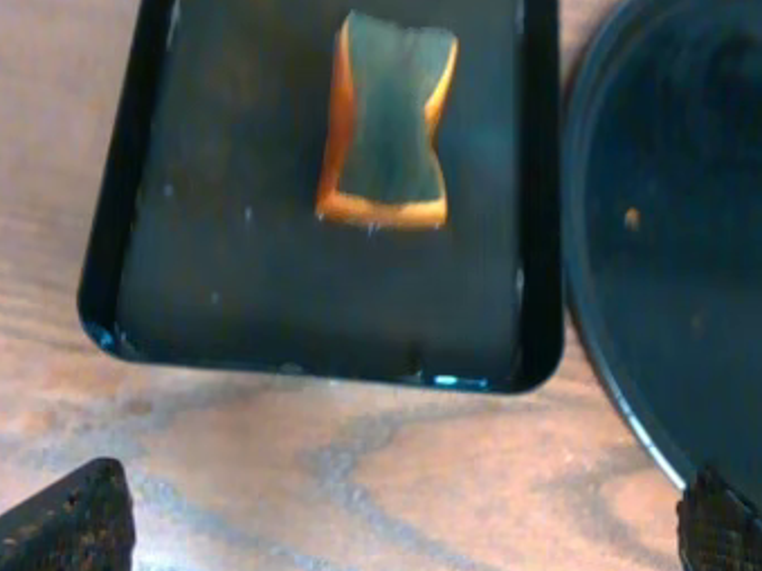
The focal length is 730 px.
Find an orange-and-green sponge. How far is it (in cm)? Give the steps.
Location: (392, 118)
Edges: (380, 229), (400, 27)
Span in pixels = √((400 - 380)² + (229 - 27)²) = 203 px
Physical span ≈ 9.2 cm
Depth = focal length · physical span / span in pixels = 730 · 9.2 / 203 = 33.1 cm
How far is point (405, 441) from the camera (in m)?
0.307
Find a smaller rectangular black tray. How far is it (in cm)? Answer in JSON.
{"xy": [144, 174], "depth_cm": 31.5}
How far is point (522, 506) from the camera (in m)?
0.308
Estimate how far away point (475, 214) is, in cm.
34.3
